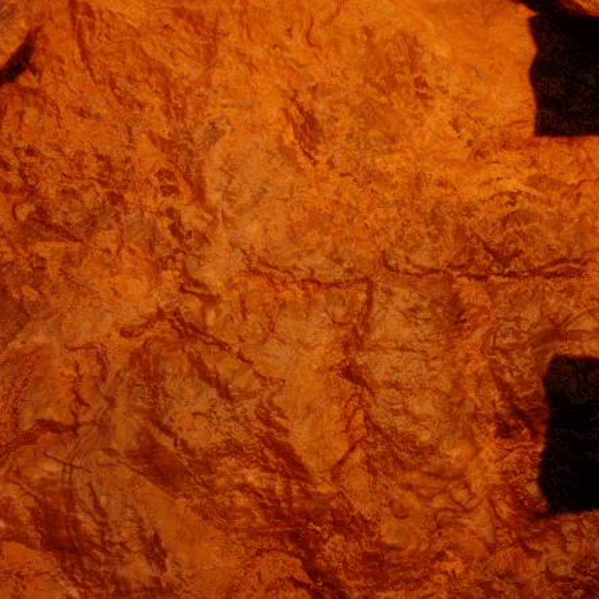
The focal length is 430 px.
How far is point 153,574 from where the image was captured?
0.89m

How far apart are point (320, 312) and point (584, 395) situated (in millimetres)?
635

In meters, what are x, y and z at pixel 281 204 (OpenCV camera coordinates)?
(-0.03, -0.21, 1.01)

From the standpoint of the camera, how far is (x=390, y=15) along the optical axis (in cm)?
106

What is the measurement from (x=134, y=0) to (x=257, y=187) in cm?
51

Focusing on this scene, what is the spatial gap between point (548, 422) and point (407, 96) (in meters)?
0.82

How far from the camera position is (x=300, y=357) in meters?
0.94

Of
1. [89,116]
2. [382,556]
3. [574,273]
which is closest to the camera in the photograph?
[382,556]

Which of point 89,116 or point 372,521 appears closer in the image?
point 372,521

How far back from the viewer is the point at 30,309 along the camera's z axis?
1035mm

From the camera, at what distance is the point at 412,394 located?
2.95 ft

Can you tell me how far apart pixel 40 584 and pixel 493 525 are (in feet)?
3.12

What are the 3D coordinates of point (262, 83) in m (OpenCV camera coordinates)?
(-0.08, -0.49, 1.07)

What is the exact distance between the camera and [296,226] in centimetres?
99

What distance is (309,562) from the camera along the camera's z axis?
884 mm

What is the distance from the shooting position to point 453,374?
2.96ft

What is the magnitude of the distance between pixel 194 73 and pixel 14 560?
112 cm

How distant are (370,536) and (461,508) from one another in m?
0.21

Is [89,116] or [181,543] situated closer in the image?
[181,543]

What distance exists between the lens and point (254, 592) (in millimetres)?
888

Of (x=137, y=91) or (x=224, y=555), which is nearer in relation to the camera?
(x=224, y=555)

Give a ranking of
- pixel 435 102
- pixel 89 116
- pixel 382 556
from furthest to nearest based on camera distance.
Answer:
1. pixel 89 116
2. pixel 435 102
3. pixel 382 556

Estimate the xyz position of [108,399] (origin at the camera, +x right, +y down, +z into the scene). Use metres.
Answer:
(-0.41, 0.22, 0.96)
